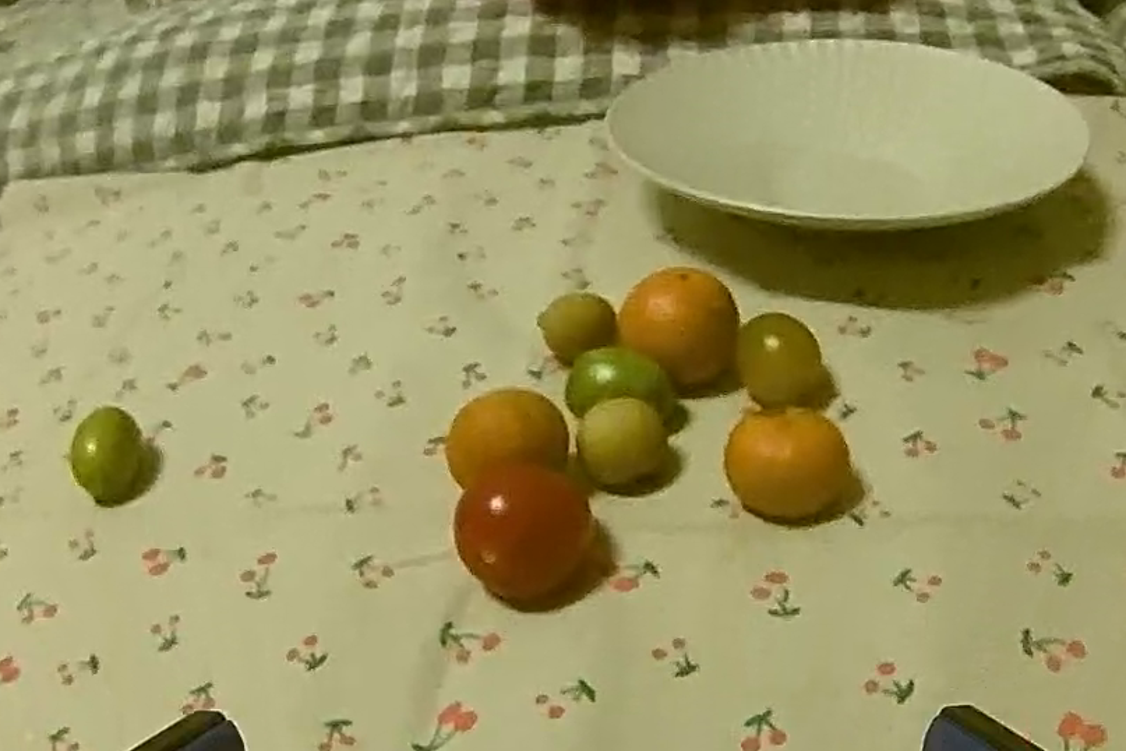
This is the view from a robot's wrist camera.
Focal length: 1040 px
Query: If the arm must stay on the far side of the red tomato seen at (526, 519) from the green fruit seen at (108, 444), which side of the red tomato seen at (526, 519) should it be on, left or right?
(A) right
(B) left
Result: A
Query: Gust hitting the green fruit seen at (108, 444) on its outward-facing side: would it move right or left in the photo?
(A) right
(B) left
Result: A
Query: If the photo were rotated 180 degrees, which side would the white plate seen at (812, 130) end up on, left or right?
(A) right
(B) left
Result: B
